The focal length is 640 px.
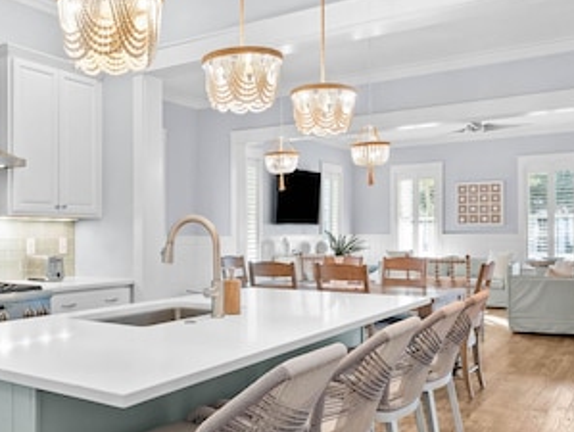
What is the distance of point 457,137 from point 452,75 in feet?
15.7

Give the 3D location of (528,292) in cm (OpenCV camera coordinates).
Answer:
(275, 91, 798)

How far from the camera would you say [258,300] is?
302cm

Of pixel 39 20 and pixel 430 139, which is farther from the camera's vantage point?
pixel 430 139

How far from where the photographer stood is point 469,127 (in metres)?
10.4

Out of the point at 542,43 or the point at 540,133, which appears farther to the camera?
the point at 540,133

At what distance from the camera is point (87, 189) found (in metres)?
4.52

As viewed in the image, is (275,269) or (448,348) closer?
(448,348)

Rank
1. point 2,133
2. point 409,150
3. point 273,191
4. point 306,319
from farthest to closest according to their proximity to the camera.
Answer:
point 409,150, point 273,191, point 2,133, point 306,319

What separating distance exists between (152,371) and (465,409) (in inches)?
141

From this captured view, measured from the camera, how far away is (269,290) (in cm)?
344

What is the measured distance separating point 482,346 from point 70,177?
4.84m

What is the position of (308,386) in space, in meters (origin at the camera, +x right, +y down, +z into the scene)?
(0.04, 0.39, 1.46)

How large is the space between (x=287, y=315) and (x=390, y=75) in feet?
16.4

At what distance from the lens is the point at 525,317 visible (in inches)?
314

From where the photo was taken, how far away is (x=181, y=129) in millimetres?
7677

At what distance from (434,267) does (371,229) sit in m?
4.09

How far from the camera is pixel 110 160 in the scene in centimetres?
467

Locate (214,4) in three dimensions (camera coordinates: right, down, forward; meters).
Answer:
(-0.50, -1.40, 4.32)

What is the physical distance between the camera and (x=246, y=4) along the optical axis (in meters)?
4.17

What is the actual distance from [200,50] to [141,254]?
149 cm

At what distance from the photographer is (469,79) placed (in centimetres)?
676

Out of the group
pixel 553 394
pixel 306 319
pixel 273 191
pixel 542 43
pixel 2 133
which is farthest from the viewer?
pixel 273 191
